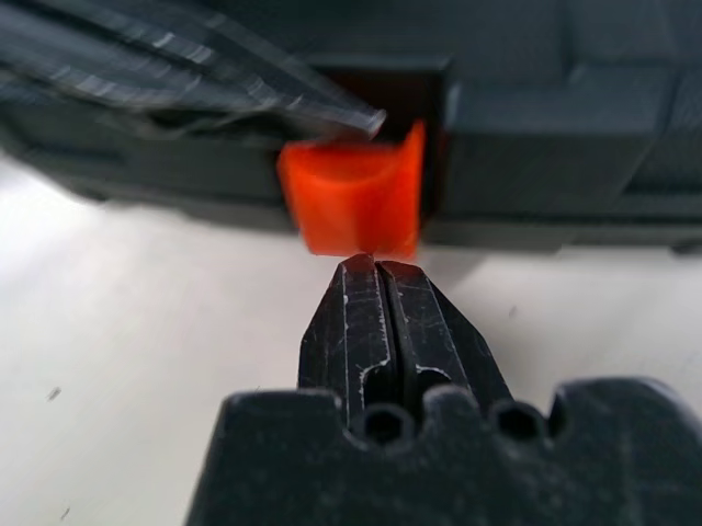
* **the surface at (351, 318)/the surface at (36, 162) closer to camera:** the surface at (351, 318)
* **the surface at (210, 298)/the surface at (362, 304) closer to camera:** the surface at (362, 304)
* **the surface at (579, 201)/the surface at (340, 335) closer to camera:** the surface at (340, 335)
